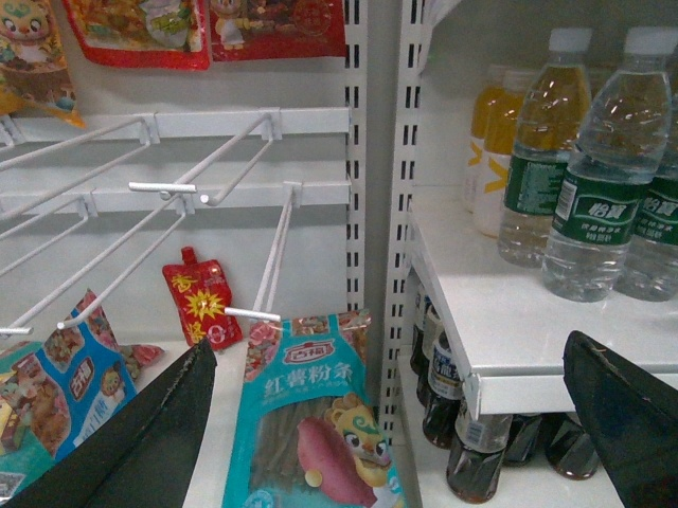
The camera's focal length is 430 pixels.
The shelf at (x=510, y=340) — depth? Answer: About 34.8 centimeters
